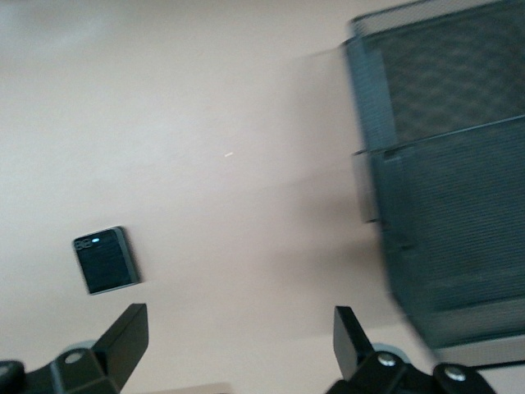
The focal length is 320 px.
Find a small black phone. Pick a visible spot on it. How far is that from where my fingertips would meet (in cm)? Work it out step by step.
Where the fingertips would meet: at (243, 313), depth: about 16.4 cm
Small black phone: at (107, 262), depth: about 44.2 cm
Ahead = object depth - fingertip depth = 44.2 - 16.4 = 27.8 cm
Right of the fingertips: about -21.0 cm
Down from the fingertips: about 3.0 cm
Straight-line distance = sqrt(ahead^2 + right^2 + down^2) = sqrt(27.8^2 + (-21.0)^2 + 3.0^2) = 35.0 cm
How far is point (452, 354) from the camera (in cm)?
28.1
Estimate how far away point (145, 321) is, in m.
0.148
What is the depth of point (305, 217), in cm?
41.6
